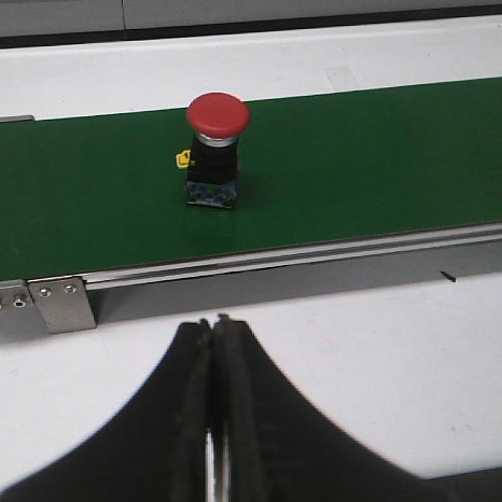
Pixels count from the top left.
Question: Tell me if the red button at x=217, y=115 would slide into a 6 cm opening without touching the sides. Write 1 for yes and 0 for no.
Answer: 1

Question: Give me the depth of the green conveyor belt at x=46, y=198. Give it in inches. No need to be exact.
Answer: Seen from the camera, the green conveyor belt at x=46, y=198 lies at a depth of 15 in.

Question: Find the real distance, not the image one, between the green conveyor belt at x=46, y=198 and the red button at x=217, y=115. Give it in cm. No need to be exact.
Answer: The straight-line distance between the green conveyor belt at x=46, y=198 and the red button at x=217, y=115 is 14 cm.

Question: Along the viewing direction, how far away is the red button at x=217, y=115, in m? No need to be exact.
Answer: Looking through the camera, the red button at x=217, y=115 is about 0.33 m away.

